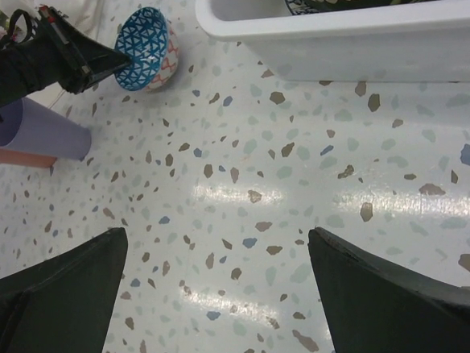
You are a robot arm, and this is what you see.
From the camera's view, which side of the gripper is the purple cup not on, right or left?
right
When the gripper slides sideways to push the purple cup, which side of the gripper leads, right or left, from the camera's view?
left
